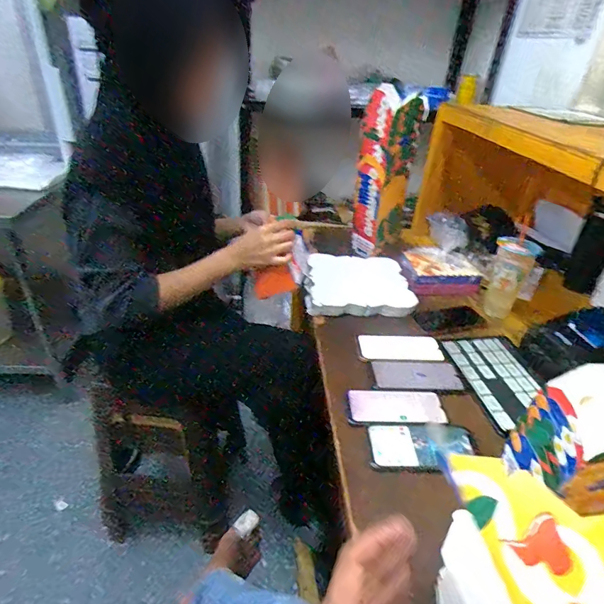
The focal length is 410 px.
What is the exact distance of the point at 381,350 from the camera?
80.7cm

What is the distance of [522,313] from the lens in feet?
3.30

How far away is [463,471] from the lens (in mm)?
279

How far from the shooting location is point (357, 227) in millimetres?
1080

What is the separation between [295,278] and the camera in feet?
2.53

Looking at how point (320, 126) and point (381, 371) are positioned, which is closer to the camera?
point (381, 371)

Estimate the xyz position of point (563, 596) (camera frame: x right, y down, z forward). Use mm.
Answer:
(151, 170, 235)

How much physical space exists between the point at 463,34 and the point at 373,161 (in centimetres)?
119.1

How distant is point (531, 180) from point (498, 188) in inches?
3.40

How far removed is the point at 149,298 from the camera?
68.9 centimetres

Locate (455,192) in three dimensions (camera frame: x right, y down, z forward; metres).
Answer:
(0.471, -0.336, 1.250)

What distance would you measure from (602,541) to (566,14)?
5.104ft

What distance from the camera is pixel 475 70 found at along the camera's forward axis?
1.60 metres

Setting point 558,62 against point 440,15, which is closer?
point 558,62

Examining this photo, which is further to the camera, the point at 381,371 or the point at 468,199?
the point at 468,199

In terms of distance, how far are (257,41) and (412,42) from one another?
679 millimetres

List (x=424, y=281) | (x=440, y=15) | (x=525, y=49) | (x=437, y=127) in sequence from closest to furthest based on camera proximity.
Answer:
1. (x=424, y=281)
2. (x=437, y=127)
3. (x=525, y=49)
4. (x=440, y=15)

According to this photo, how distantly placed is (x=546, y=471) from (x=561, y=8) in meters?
1.43

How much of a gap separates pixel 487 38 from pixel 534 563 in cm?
182.9

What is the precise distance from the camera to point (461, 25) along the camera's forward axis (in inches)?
67.30

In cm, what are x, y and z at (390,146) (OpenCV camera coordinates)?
(20.9, -36.6, 95.8)

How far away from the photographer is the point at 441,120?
1125 millimetres

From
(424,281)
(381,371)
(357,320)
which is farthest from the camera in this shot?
(424,281)
